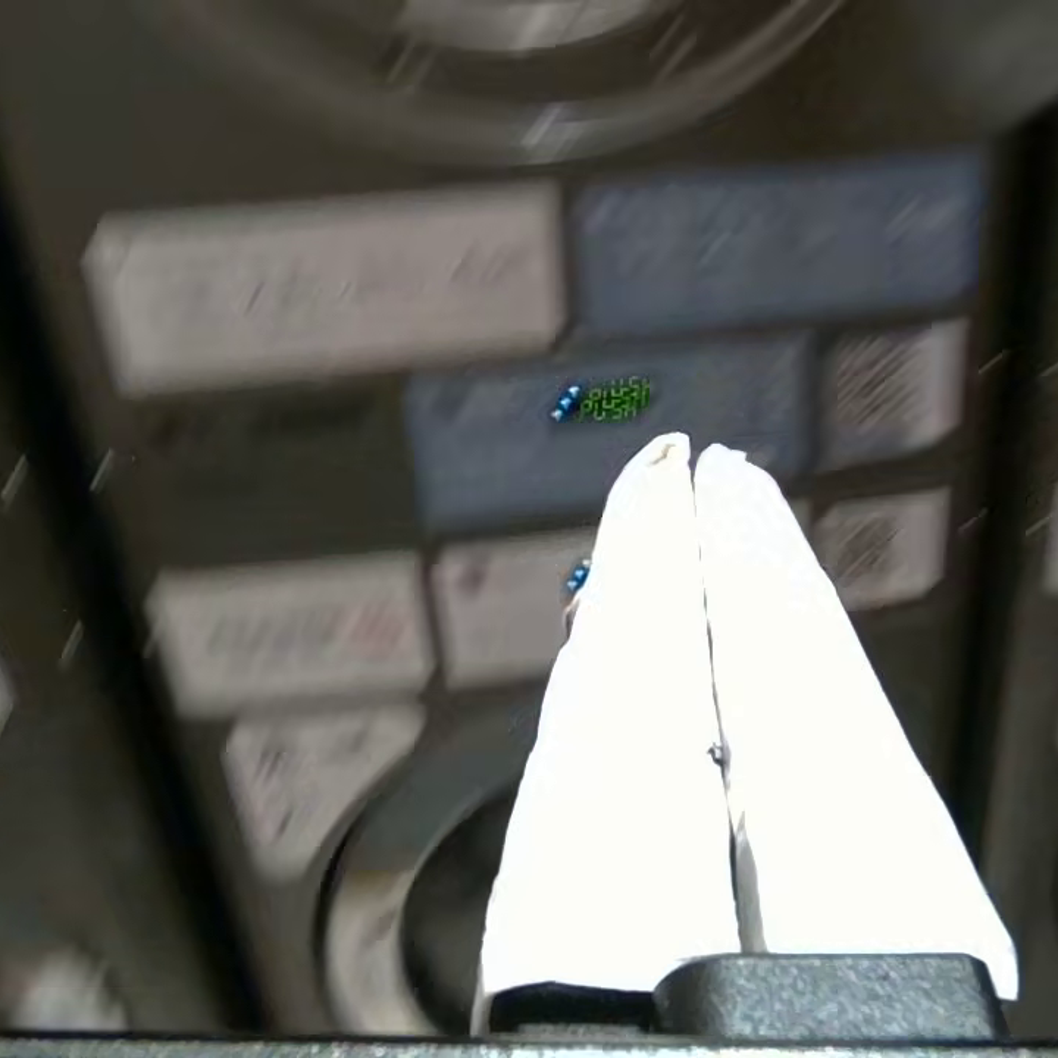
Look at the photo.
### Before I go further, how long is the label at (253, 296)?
29.5 cm.

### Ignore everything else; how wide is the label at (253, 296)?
10.9 cm.

